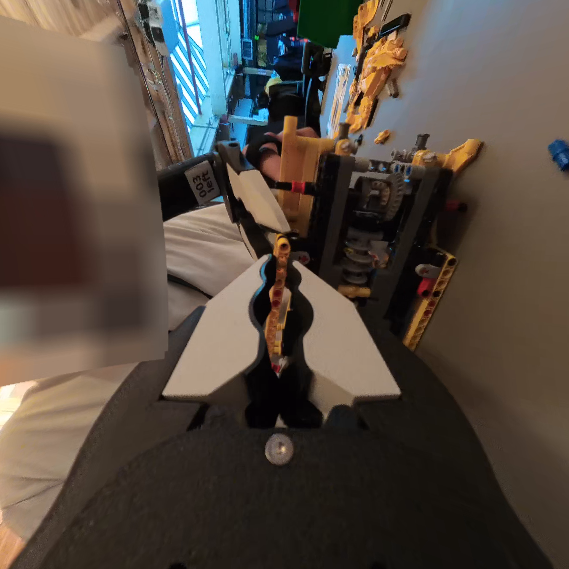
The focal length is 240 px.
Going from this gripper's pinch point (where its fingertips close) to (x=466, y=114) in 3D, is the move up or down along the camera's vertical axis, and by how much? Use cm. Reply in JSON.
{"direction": "up", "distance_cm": 9.6}

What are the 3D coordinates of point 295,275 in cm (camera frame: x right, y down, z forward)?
(0.5, -0.5, 11.9)

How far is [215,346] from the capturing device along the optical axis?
0.255 ft

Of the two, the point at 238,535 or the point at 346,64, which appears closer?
the point at 238,535

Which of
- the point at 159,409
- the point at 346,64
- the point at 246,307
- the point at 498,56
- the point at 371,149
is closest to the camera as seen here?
the point at 159,409

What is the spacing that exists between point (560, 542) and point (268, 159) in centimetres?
25.0

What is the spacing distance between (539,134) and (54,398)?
49.7cm

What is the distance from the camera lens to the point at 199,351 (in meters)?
0.076

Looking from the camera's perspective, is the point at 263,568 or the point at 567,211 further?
the point at 567,211

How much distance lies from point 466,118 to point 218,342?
0.675ft

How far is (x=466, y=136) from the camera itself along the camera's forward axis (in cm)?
15.5

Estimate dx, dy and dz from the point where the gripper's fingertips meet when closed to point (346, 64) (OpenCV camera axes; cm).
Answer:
(12.2, -41.5, 31.5)

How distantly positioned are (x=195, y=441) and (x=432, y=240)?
17.9 centimetres

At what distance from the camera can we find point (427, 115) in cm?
19.8

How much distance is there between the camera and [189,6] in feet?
15.569

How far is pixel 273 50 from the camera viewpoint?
15.788 feet

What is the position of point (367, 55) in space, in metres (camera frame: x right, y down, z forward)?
(0.115, -0.316, 0.330)

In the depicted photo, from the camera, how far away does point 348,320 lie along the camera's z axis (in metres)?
0.088

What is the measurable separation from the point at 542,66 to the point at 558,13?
0.80 inches

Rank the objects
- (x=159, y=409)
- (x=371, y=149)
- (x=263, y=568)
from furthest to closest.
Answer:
(x=371, y=149) → (x=159, y=409) → (x=263, y=568)

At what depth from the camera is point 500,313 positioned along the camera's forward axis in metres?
0.124

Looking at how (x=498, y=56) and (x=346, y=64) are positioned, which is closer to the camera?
(x=498, y=56)

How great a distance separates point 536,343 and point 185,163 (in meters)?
0.293

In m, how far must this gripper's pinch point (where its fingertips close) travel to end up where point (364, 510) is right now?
0.124

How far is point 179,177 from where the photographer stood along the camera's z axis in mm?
238

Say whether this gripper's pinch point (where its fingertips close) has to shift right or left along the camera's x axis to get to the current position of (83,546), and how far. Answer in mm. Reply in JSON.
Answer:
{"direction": "left", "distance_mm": 31}

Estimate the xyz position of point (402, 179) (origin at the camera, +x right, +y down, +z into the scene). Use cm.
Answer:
(6.7, -5.9, 13.5)
